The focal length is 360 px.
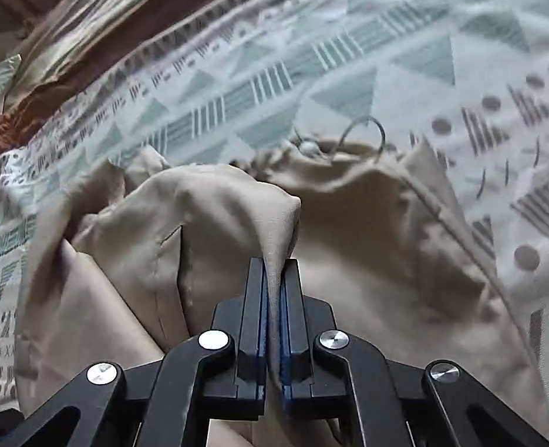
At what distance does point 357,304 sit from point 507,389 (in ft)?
0.301

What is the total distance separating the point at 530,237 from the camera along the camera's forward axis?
0.187 metres

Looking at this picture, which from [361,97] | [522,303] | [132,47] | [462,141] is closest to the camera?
[522,303]

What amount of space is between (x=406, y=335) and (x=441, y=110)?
192 millimetres

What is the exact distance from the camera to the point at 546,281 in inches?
6.65

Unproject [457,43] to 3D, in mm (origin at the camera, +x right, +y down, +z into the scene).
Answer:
(182, -172, 311)

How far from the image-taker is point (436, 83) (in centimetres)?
29.6

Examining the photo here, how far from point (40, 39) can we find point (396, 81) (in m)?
1.202

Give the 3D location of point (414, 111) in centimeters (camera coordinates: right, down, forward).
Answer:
(11.8, -9.2, 29.3)

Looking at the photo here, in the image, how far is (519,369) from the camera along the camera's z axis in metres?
0.144

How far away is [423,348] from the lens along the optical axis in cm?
17.2

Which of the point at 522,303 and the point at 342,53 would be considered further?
the point at 342,53

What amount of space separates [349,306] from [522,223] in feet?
0.389

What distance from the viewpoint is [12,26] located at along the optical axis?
1.268 metres

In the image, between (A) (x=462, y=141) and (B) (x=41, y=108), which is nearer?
(A) (x=462, y=141)

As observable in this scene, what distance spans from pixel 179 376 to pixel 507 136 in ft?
0.868

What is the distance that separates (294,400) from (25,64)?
1287mm

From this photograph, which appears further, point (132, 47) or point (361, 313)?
point (132, 47)

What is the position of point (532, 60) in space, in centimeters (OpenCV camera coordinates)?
(23.1, -13.6, 25.3)

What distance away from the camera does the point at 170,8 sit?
70.7cm

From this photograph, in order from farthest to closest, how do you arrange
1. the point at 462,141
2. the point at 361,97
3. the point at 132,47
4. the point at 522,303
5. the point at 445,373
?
the point at 132,47
the point at 361,97
the point at 462,141
the point at 522,303
the point at 445,373

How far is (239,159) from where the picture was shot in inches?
14.36

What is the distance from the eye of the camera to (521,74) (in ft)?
0.832
